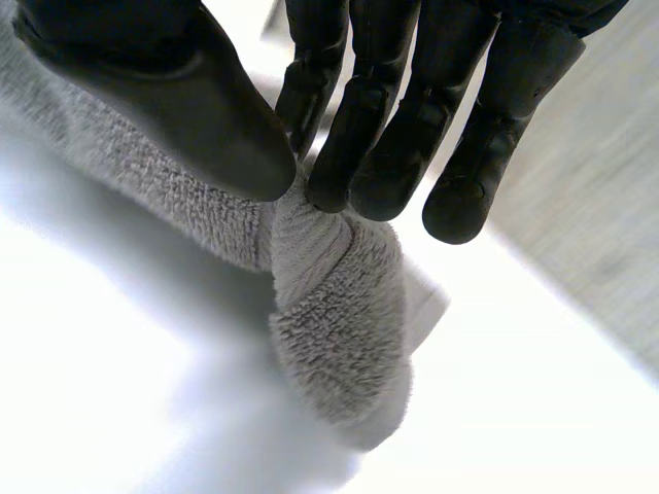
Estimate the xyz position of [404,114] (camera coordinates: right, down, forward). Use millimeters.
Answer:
(23, -37, 118)

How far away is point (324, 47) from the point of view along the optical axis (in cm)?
13.8

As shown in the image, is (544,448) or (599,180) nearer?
(544,448)

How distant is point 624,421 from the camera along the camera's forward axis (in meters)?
0.377

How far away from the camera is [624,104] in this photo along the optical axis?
18.76 inches

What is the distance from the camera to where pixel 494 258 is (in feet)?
1.782

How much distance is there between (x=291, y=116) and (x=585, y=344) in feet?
1.562

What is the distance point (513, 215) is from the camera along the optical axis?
1.894ft

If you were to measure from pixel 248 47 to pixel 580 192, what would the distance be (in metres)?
0.616

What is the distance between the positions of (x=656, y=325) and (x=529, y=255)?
16.1 centimetres

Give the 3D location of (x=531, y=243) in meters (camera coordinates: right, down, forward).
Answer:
(0.288, 0.000, 0.564)

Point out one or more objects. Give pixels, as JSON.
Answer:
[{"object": "towel", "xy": [330, 298]}]

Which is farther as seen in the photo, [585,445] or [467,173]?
[585,445]

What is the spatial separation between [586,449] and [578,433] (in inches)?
0.49

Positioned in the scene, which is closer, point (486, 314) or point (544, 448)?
point (544, 448)

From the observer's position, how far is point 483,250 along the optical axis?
0.547 meters

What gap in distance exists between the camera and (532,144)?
549 mm

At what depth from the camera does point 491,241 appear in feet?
1.889
